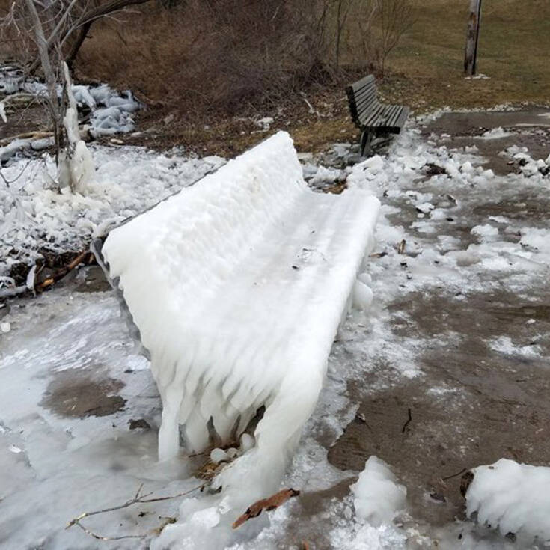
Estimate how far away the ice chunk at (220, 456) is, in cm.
252.9
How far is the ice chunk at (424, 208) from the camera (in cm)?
575.8
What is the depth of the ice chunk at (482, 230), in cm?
509.4
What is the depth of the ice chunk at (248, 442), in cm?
252.7
